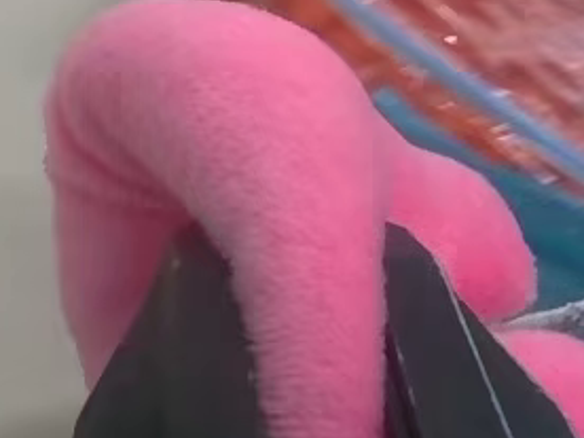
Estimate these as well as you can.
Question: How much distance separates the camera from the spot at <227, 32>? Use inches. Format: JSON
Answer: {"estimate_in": 3.0}

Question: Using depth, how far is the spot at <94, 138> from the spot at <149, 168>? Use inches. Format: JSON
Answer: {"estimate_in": 0.3}

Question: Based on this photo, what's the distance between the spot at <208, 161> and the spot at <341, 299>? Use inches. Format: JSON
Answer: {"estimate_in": 0.7}

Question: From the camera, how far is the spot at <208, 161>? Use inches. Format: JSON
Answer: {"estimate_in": 2.8}

